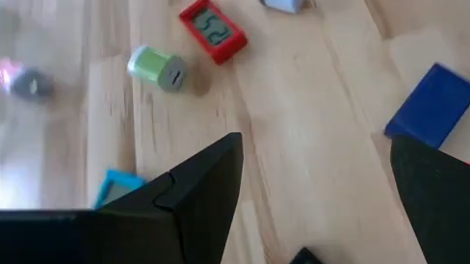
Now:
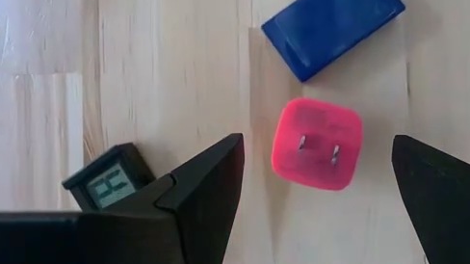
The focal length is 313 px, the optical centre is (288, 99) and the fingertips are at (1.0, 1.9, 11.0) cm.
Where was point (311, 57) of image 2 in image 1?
[430, 138]
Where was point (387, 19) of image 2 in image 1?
out of view
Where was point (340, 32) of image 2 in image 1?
[443, 116]
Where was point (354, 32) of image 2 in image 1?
[453, 113]
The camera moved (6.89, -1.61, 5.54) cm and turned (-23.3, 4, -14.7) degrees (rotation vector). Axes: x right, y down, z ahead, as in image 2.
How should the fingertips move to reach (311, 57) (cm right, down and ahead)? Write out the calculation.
In image 1: (430, 138)
Lens distortion: small
With the camera's turn undone = (430, 138) rotated by (23.3, -4, 14.7) degrees = (408, 43)
Shift in x = 408 - 311 = 97 px
Pixels from centre = 408 - 288 = 120 px
Depth = (focal length * move right - pixels from centre * move ahead) / shift = (313 * 6.89 - 120 * 5.54) / 97 = (2156.57 - 664.8) / 97 = 1491.77 / 97 = 15.4 cm
Right of the camera = (x - centre x) * depth / focal length = (311 - 288) * 15.4 / 313 = 1.1 cm
Down from the camera = (y - centre y) * depth / focal length = (57 - 99) * 15.4 / 313 = -2.1 cm
From the fingertips = (right, down, depth) - fingertips = (1.1, -2.1, 15.4) - (1.0, 1.9, 11.0) = (0.1, -4.0, 4.4) cm
Is that point where the fingertips would close? no
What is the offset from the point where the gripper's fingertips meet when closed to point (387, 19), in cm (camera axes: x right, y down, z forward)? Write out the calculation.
In image 1: out of view, so can't triangulate
Estimated depth ~ 15.0 cm
Right of the camera = (x - centre x) * depth / focal length = (387 - 288) * 15.0 / 313 = 4.7 cm
Down from the camera = (y - centre y) * depth / focal length = (19 - 99) * 15.0 / 313 = -3.8 cm
From the fingertips = (right, down, depth) - fingertips = (4.7, -3.8, 15.0) - (1.0, 1.9, 11.0) = (3.7, -5.7, 4.0) cm
Is that point where the fingertips would close? no
